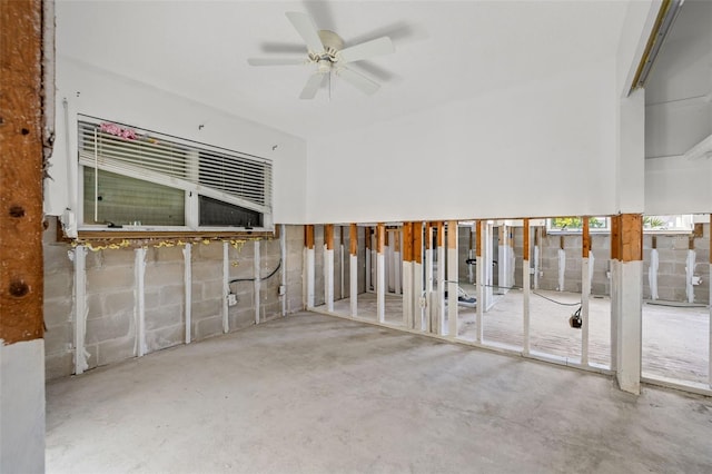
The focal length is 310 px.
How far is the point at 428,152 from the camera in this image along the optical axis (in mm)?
3439

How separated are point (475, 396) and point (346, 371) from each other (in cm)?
104

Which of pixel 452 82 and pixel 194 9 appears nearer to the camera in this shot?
pixel 194 9

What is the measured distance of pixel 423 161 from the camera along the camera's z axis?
11.4ft

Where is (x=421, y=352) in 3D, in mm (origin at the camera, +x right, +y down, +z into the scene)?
(653, 1155, 3062)

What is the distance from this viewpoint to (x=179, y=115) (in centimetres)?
312

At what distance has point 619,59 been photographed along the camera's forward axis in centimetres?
235

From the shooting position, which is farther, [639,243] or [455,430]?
[639,243]

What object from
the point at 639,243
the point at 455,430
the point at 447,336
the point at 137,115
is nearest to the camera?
the point at 455,430

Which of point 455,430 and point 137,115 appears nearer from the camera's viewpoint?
point 455,430

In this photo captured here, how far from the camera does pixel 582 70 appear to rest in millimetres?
2588

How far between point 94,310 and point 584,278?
4.29 metres

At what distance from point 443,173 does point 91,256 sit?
11.2ft

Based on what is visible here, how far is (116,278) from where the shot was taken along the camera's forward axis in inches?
109

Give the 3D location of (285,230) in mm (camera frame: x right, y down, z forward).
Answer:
(-999, -87, 4320)

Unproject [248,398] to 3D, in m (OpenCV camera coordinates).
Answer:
(-0.78, 1.17, 2.21)

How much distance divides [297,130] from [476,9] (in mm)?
2695

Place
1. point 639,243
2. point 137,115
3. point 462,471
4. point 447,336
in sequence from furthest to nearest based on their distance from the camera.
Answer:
point 447,336
point 137,115
point 639,243
point 462,471

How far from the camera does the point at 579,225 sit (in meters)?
6.48

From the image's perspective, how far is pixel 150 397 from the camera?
222 cm

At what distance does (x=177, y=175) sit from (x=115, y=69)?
3.28 ft

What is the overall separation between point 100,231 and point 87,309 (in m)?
0.67

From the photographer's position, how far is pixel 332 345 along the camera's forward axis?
127 inches
